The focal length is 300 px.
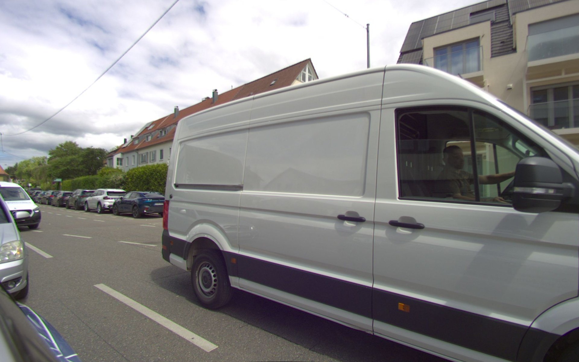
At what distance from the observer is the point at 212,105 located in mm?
4005

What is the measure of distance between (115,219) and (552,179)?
717 inches

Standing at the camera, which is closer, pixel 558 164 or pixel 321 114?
pixel 558 164

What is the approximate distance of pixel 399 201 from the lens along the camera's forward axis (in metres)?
2.26

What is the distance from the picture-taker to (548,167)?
5.81 feet

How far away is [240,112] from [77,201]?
983 inches

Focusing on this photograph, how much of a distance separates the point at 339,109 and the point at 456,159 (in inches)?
41.1

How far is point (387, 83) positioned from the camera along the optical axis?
8.16 feet

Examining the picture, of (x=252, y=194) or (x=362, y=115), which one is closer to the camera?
(x=362, y=115)

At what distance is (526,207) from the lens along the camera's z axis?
1.82m

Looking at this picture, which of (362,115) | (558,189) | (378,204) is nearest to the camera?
(558,189)

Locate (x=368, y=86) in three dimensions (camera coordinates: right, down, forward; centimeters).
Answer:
(72, -78, 259)

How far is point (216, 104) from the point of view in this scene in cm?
395

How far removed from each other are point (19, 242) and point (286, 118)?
3.85 meters

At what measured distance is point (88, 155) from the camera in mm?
46776

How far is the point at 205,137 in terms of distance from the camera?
3955mm

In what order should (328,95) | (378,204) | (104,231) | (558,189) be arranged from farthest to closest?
(104,231)
(328,95)
(378,204)
(558,189)

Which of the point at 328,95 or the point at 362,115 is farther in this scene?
the point at 328,95

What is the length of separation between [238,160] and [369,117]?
1.61 m

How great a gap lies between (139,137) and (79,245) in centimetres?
4531

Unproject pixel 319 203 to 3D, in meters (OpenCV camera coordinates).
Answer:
(0.31, 0.20, 2.69)

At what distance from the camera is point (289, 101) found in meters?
3.13

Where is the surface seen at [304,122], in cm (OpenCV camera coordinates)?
(19, -55, 295)
